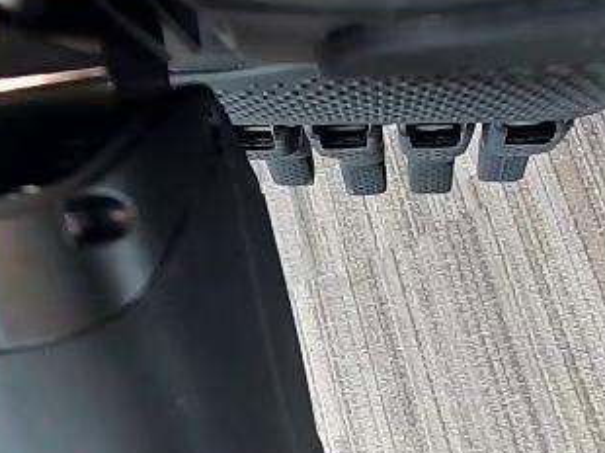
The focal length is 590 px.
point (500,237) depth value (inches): 25
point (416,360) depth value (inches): 27
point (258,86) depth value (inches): 3
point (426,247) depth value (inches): 27
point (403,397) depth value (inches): 27
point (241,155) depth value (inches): 3
